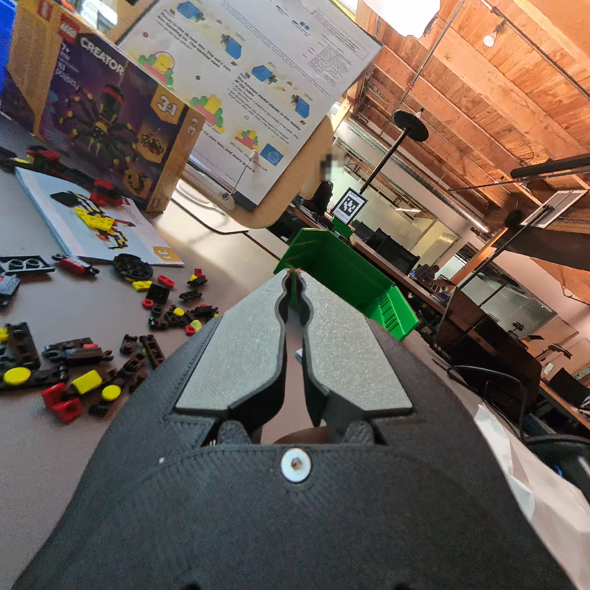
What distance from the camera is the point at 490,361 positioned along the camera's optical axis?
0.659 metres

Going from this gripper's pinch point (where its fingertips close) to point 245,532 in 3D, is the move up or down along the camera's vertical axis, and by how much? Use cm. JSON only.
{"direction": "down", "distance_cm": 5.4}

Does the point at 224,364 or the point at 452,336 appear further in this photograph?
the point at 452,336

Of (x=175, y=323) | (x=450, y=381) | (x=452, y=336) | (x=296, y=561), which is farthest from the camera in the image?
(x=452, y=336)

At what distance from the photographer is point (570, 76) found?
8.849 ft

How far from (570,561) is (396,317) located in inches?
11.28

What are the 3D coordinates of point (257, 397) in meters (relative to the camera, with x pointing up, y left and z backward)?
(-0.028, 0.010, -0.067)

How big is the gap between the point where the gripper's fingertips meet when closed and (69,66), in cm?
36.4

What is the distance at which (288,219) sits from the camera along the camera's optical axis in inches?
71.26

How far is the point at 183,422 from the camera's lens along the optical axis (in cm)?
6.1

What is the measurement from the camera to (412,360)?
0.079 m

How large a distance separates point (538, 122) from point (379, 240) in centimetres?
291.4

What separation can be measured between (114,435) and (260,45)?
1.788 feet

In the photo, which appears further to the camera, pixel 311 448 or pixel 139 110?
pixel 139 110

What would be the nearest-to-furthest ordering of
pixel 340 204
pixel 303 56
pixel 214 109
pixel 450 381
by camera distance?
pixel 214 109, pixel 303 56, pixel 450 381, pixel 340 204

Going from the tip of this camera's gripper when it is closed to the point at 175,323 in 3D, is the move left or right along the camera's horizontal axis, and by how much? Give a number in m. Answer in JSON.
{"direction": "left", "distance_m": 0.098}

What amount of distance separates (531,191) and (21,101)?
21.919ft

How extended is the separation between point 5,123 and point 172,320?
332mm

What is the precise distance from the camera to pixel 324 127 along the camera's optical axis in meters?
0.409

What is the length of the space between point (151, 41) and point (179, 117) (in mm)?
197

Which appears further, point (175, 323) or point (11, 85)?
point (11, 85)

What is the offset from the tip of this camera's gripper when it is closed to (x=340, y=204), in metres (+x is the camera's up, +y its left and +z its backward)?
(0.883, -0.450, -2.302)

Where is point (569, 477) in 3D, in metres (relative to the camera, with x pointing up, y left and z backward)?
(-0.274, -0.411, -0.371)

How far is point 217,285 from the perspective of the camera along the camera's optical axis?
0.972 ft

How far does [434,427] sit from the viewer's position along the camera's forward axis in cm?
6.0

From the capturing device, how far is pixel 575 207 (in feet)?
15.378

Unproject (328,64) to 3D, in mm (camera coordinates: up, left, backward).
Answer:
(401, -58, -431)
